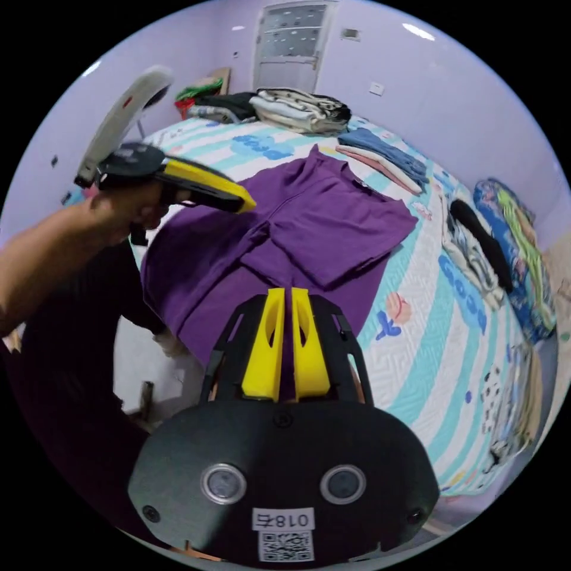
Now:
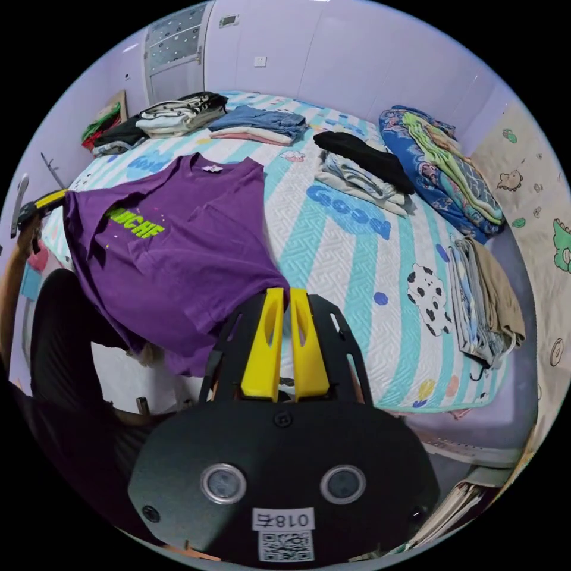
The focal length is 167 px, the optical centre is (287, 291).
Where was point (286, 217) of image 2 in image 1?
[427, 289]
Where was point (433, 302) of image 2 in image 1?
[491, 402]
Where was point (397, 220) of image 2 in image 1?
[490, 314]
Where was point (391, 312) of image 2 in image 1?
[469, 411]
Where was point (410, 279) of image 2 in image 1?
[486, 379]
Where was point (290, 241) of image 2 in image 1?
[429, 322]
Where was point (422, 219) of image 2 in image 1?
[503, 315]
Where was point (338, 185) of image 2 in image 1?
[459, 263]
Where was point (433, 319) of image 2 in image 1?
[487, 419]
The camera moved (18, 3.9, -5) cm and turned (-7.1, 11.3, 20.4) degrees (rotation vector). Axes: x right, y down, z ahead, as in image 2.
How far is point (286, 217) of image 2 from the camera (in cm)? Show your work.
Same point in image 1: (427, 289)
Lens distortion: too large to triangulate
Estimated depth ≈ 32.4 cm
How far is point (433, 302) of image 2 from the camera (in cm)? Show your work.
Same point in image 1: (491, 402)
Lens distortion: too large to triangulate
Estimated depth ≈ 33.0 cm
